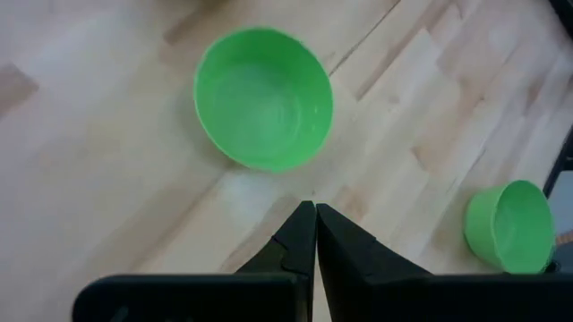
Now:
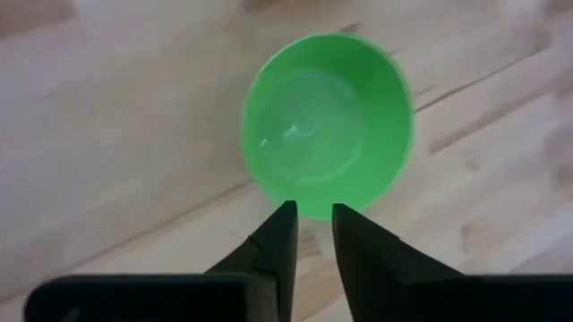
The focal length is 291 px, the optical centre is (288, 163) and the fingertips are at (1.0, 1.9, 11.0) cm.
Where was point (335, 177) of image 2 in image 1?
[292, 142]
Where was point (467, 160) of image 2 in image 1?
[388, 97]
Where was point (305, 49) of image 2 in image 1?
[227, 48]
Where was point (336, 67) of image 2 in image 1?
[256, 58]
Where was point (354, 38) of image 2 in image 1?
[262, 29]
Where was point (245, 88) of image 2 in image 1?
[193, 95]
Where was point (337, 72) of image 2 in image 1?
[259, 61]
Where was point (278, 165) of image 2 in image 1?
[244, 146]
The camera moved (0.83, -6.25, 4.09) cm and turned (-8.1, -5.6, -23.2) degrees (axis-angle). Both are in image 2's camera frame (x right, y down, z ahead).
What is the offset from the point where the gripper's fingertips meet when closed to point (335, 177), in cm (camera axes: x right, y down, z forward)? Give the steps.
In image 1: (292, 142)
Lens distortion: small
With the camera's turn undone = (292, 142) rotated by (8.1, 5.6, 23.2) degrees = (337, 110)
Shift in y = 110 - 177 = -67 px
Pixels from centre = 110 - 163 = -53 px
Depth = (focal length * move down - pixels from centre * move ahead) / shift = (291 * (-6.25) - (-53) * 4.09) / (-67) = (-1818.75 - (-216.77)) / (-67) = -1601.98 / (-67) = 23.9 cm
Right of the camera = (x - centre x) * depth / focal length = (335 - 288) * 23.9 / 291 = 3.9 cm
Down from the camera = (y - centre y) * depth / focal length = (177 - 163) * 23.9 / 291 = 1.1 cm
From the fingertips = (right, down, depth) - fingertips = (3.9, 1.1, 23.9) - (1.0, 1.9, 11.0) = (2.9, -0.8, 12.9) cm
Between the fingers? no
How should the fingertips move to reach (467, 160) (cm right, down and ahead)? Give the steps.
In image 1: (388, 97)
Lens distortion: small
With the camera's turn undone = (388, 97) rotated by (8.1, 5.6, 23.2) degrees = (453, 104)
Shift in y = 104 - 160 = -56 px
Pixels from centre = 104 - 163 = -59 px
Depth = (focal length * move down - pixels from centre * move ahead) / shift = (291 * (-6.25) - (-59) * 4.09) / (-56) = (-1818.75 - (-241.31)) / (-56) = -1577.44 / (-56) = 28.2 cm
Right of the camera: about 17.5 cm
Down from the camera: about -0.3 cm
From the fingertips = (right, down, depth) - fingertips = (17.5, -0.3, 28.2) - (1.0, 1.9, 11.0) = (16.5, -2.2, 17.2) cm
Between the fingers? no
